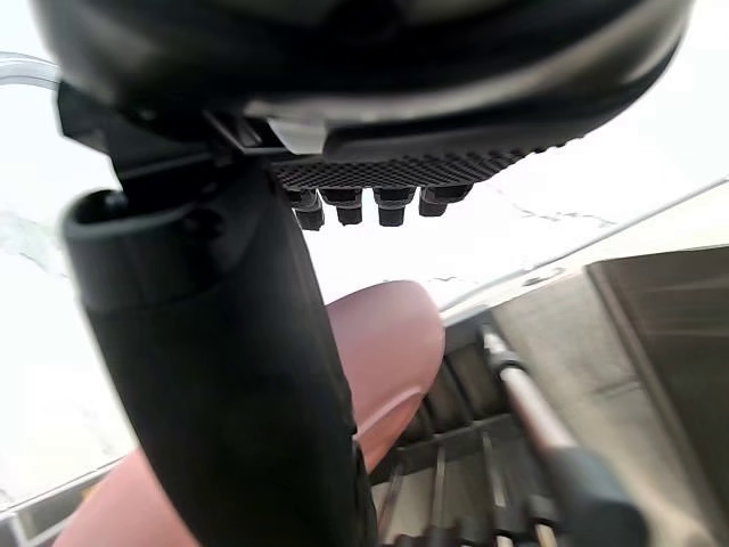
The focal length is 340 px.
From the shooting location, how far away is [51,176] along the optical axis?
52.9cm

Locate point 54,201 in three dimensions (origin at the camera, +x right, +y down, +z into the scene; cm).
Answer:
(-48.5, -12.3, 53.1)

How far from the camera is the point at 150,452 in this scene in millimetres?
52

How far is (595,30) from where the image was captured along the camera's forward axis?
4.3cm

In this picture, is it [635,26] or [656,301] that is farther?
[656,301]

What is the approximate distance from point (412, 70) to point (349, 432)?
6.6cm

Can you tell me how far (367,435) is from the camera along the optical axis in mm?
131

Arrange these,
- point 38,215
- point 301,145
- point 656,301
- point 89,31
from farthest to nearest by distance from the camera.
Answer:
1. point 38,215
2. point 656,301
3. point 301,145
4. point 89,31

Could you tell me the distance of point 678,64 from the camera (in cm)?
33.0

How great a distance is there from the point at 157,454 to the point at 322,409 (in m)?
0.026

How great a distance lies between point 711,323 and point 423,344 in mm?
111

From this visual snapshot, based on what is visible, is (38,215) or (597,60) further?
(38,215)

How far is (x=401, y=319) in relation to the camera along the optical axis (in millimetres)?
145

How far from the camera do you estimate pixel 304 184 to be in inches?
3.39

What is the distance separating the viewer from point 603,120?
6.0cm

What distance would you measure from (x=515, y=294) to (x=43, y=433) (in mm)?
734

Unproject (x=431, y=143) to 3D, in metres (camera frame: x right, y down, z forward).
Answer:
(0.011, -0.024, 0.061)

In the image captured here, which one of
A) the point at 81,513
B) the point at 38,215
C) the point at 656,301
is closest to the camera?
the point at 81,513

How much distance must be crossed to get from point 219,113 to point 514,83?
1.67 inches

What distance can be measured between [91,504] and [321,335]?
0.126 m

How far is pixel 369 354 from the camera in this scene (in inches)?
5.22

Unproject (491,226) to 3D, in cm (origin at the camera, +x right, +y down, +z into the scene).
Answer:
(13.4, -5.9, 37.4)
